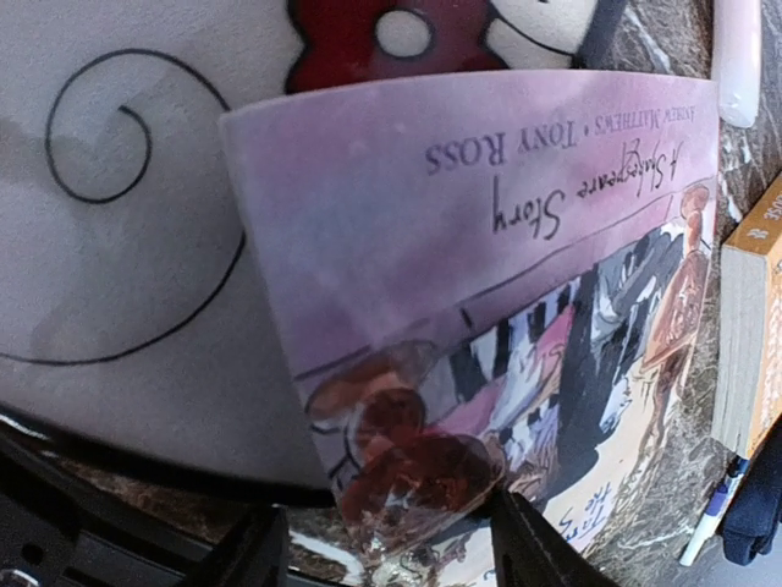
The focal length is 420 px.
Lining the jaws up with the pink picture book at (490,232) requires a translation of 15 mm to the right and 70 mm up.
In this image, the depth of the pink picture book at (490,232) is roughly 63 mm.
